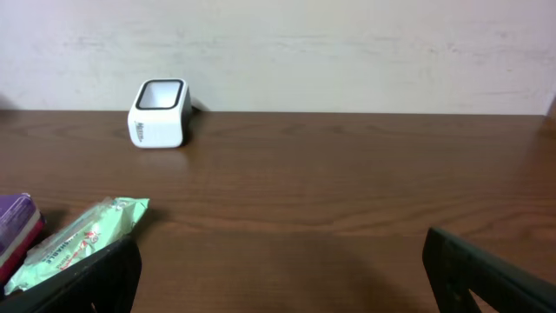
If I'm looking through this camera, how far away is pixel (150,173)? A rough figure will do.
0.42 m
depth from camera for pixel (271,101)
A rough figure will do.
0.60 m
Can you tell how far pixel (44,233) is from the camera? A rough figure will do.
0.32 m
